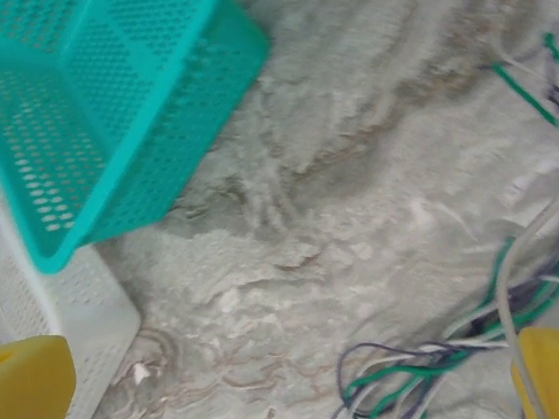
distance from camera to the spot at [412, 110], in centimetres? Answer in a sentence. The camera sees the spot at [412, 110] at a depth of 28.0 centimetres.
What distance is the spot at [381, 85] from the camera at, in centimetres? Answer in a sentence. In this image, the depth of the spot at [381, 85] is roughly 29.3 centimetres.
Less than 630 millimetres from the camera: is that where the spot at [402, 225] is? yep
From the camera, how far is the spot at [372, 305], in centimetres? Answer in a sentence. The distance between the lens and the spot at [372, 305] is 29.1 centimetres.
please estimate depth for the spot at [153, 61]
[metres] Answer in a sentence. From where the picture was taken, the spot at [153, 61] is about 0.433 metres away.
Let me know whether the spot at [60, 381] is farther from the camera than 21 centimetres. nope
